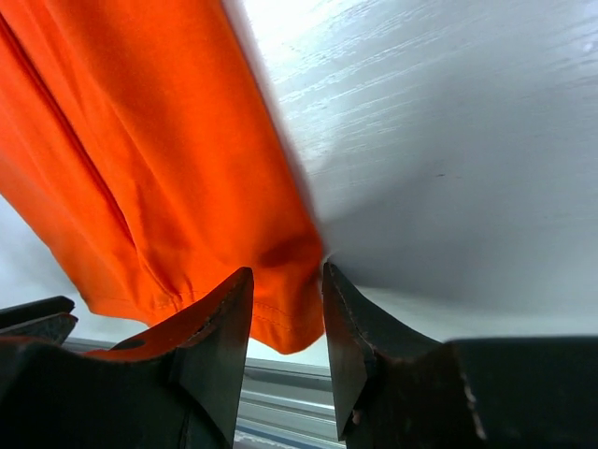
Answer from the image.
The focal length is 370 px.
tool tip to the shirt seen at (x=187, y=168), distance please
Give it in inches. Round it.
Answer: Something like 2 in.
